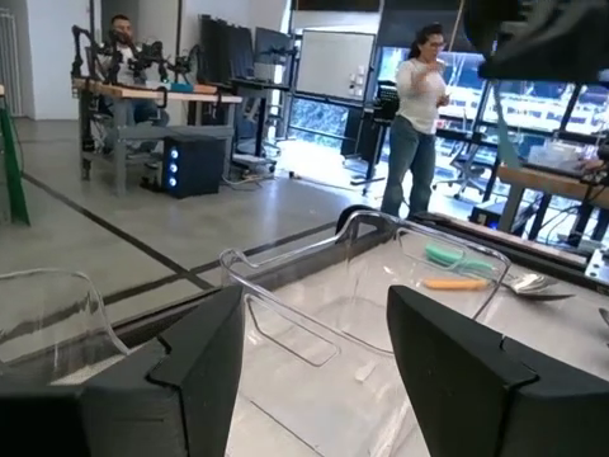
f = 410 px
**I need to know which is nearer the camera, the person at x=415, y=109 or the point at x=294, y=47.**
The person at x=415, y=109.

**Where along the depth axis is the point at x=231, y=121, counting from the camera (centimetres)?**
Roughly 330.6 cm.

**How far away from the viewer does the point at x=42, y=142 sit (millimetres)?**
Roughly 3464 mm.

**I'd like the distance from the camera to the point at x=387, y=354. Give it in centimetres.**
Roughly 41.3 cm.

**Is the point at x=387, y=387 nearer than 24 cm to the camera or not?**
Nope.

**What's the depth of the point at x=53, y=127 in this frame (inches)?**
Roughly 144.2 in.

